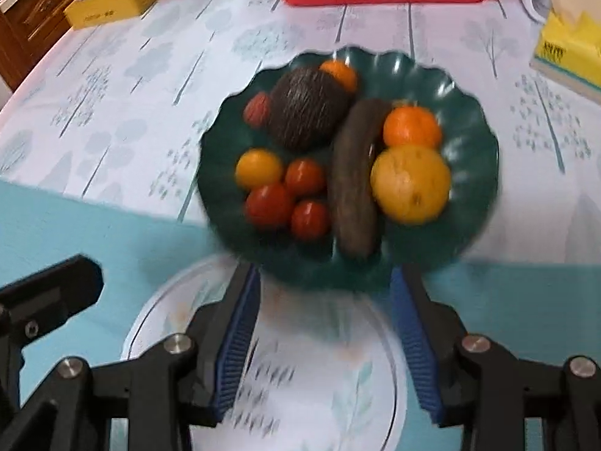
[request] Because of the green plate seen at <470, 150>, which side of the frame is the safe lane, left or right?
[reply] left
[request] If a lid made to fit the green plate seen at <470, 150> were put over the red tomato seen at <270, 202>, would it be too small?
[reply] no
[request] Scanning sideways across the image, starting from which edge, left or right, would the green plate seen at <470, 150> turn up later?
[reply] left
